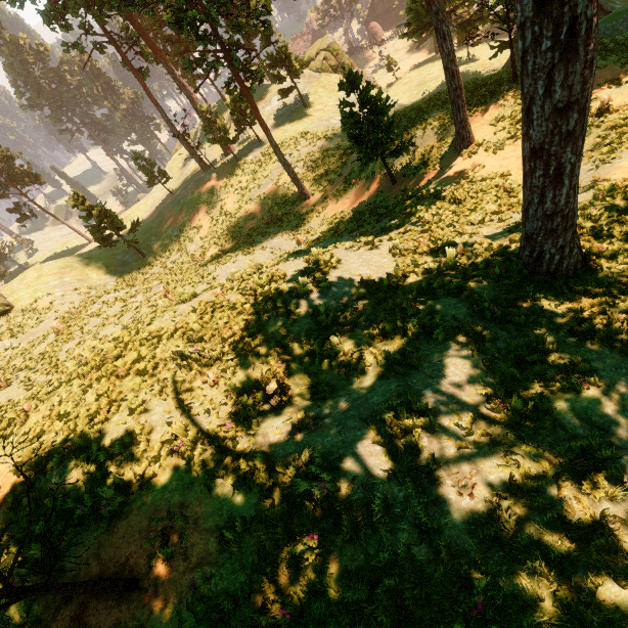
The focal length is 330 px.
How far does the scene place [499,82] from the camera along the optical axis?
61.6 feet

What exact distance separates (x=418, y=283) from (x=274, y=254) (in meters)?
14.0

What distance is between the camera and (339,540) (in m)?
4.43

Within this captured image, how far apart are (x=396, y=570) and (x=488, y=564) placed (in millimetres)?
1144

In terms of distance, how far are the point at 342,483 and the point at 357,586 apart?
47.3 inches

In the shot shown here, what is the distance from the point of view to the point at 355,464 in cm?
490

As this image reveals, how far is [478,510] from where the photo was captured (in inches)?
181

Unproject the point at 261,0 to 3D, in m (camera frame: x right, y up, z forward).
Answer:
(-2.82, 16.72, 17.70)

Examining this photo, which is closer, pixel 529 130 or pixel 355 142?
pixel 529 130

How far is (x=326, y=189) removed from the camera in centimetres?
2795

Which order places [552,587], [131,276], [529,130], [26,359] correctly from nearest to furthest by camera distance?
[552,587], [529,130], [26,359], [131,276]

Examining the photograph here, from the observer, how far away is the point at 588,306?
280 inches

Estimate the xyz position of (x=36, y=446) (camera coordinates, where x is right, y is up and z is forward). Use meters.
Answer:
(-6.44, -3.07, 7.46)

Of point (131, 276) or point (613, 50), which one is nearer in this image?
point (613, 50)

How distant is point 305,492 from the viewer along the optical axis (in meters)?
4.74

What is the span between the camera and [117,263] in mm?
36880

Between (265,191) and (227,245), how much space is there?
696 centimetres

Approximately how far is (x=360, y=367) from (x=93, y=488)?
223 inches

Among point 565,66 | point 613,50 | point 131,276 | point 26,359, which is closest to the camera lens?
point 565,66

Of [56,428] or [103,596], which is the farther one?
[56,428]

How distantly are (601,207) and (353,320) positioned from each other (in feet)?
24.6

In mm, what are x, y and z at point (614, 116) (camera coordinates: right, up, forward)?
(10867, 7160, 12106)

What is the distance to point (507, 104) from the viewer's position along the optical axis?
16.2 meters
